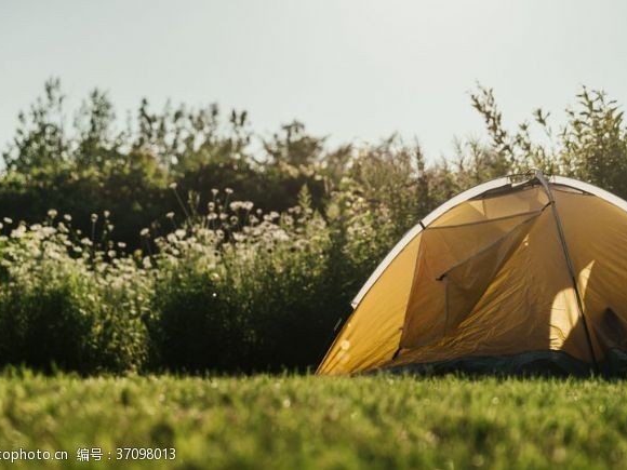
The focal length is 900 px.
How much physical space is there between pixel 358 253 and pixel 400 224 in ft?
1.87

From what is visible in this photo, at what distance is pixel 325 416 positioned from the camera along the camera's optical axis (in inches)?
121

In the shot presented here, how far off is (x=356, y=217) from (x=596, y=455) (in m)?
6.82

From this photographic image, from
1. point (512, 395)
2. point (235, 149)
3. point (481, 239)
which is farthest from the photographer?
point (235, 149)

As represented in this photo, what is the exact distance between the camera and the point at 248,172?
15572 mm

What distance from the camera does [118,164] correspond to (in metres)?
16.2

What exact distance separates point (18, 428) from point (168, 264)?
5713 mm

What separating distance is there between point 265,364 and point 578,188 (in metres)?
3.31

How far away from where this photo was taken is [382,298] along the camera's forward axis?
7.49 m

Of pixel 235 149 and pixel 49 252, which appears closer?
pixel 49 252

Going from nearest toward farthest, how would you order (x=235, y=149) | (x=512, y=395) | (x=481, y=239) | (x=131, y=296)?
1. (x=512, y=395)
2. (x=481, y=239)
3. (x=131, y=296)
4. (x=235, y=149)

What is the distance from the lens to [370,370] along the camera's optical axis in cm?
706

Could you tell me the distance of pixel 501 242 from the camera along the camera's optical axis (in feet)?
22.8

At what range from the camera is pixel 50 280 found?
7.67 metres

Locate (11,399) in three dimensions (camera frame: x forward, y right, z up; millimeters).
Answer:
(3415, -1138, -619)

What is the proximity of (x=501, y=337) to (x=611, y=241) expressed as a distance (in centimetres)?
121

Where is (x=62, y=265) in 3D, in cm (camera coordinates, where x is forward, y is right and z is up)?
(791, -220, -26)

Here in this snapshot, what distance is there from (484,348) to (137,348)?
10.3 ft

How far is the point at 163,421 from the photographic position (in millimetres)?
2952

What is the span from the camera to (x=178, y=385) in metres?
3.99

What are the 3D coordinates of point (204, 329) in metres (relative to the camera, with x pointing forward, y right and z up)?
(8.23, -0.99, -0.86)

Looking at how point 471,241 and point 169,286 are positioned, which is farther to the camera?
point 169,286

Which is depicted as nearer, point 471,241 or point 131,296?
point 471,241
